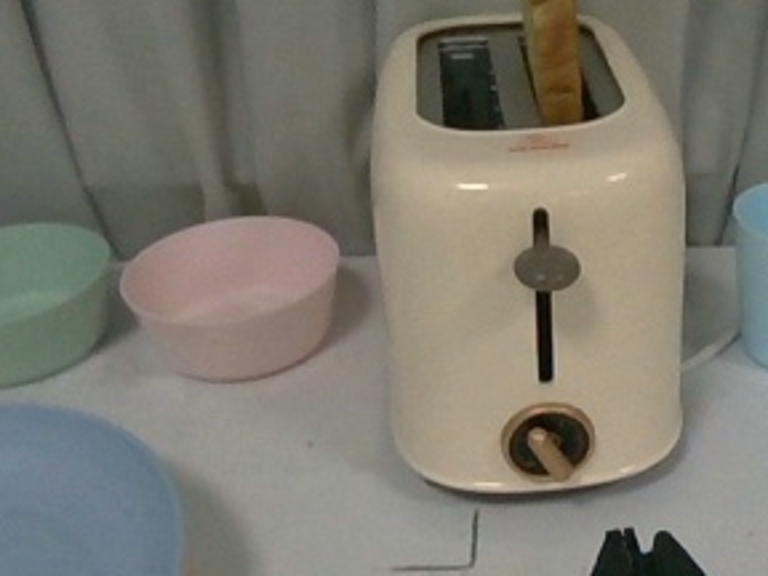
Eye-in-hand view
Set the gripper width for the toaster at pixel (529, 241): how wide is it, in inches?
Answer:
4.9 in.
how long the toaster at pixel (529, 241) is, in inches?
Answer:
7.8 in.
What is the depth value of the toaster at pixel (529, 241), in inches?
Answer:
15.9 in.
